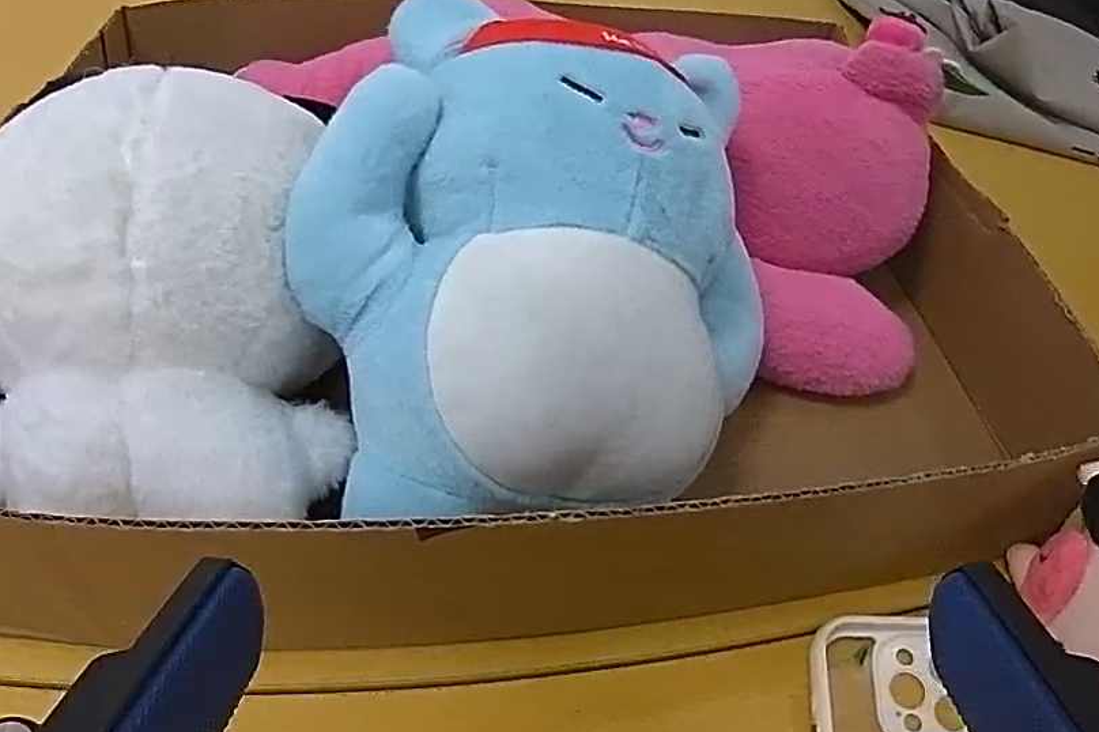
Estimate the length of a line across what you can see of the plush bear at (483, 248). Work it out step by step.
Real span ≈ 14.5 cm
Opposite edges: (287, 262), (735, 232)
Span in the image = √((735 - 287)² + (262 - 232)²) = 449 px
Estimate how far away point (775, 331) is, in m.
0.347
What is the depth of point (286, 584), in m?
0.210
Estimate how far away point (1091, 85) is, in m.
0.694
